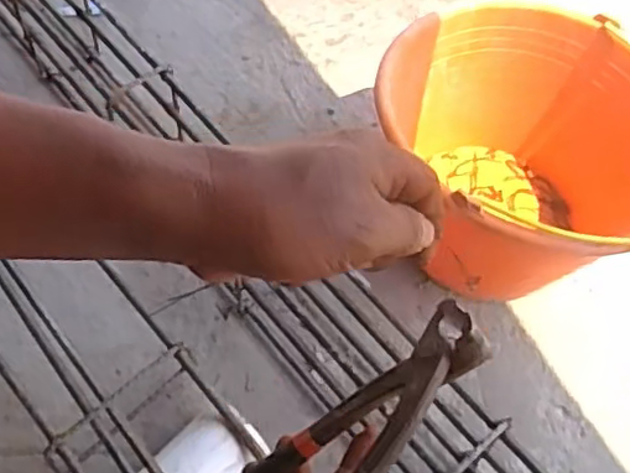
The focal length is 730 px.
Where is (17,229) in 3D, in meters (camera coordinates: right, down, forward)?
(-0.112, -0.003, 0.274)

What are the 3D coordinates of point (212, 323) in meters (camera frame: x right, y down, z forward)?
(-0.114, 0.097, 0.817)

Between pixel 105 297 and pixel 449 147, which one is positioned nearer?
pixel 105 297

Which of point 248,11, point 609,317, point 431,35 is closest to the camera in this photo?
point 431,35

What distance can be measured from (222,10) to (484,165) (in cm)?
44.8

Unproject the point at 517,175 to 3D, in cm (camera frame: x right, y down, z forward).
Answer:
(26.0, -7.9, 93.8)

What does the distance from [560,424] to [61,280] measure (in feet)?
1.864

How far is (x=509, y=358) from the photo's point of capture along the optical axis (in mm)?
825

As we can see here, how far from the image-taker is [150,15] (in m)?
1.056

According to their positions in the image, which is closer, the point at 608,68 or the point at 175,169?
the point at 175,169

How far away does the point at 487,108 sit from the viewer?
0.900 metres

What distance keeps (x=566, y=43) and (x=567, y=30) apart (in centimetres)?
1.8

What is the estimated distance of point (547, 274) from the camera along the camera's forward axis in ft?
2.496

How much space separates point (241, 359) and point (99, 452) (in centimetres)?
17.2

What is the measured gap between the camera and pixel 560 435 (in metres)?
0.788

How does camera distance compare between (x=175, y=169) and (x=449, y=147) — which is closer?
(x=175, y=169)

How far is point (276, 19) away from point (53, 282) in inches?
19.72

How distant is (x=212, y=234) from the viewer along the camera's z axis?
278mm

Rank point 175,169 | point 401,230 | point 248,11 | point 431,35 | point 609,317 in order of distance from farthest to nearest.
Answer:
1. point 248,11
2. point 609,317
3. point 431,35
4. point 401,230
5. point 175,169

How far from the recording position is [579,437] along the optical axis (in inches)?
31.28

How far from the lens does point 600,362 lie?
33.87 inches

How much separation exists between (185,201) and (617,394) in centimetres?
71.2

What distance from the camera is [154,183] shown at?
0.890 ft
